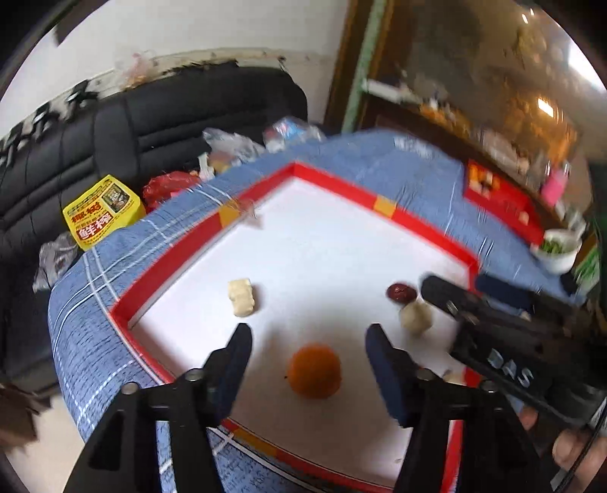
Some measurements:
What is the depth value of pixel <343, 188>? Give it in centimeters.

26.9

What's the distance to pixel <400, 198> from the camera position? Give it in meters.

0.321

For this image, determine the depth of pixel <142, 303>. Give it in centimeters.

14.3

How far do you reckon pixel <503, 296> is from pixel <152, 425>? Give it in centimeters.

22.5

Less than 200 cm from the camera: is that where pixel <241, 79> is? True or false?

true

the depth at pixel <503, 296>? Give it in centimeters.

13.3

